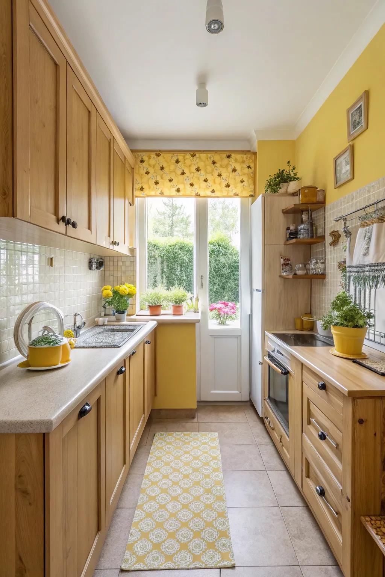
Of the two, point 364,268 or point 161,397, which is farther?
point 161,397

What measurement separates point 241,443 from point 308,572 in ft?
3.66

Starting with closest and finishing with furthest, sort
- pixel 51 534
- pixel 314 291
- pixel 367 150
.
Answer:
1. pixel 51 534
2. pixel 367 150
3. pixel 314 291

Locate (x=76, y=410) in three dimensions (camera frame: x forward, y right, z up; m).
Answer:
(1.07, -0.42, -0.44)

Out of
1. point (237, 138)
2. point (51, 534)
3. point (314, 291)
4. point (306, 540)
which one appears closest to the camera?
point (51, 534)

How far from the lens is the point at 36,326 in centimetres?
173

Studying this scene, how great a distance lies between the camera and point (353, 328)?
62.4 inches

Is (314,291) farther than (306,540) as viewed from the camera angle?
Yes

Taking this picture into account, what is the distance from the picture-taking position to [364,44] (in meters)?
1.81

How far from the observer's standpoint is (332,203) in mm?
2311

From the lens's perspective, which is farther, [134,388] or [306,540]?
[134,388]

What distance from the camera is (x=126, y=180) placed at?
9.53ft

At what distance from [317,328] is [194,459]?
55.4 inches

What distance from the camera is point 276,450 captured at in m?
2.36

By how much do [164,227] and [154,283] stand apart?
24.8 inches

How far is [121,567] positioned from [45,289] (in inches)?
58.6

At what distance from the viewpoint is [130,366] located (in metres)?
1.93

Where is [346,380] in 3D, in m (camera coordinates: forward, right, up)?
(1.29, 0.66, -0.40)

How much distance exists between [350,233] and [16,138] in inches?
73.3

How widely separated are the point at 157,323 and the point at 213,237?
1.16 meters

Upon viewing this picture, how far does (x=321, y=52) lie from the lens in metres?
1.98

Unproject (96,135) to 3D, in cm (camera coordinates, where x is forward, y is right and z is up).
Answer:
(192, -62, 99)

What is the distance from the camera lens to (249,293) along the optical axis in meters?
3.28
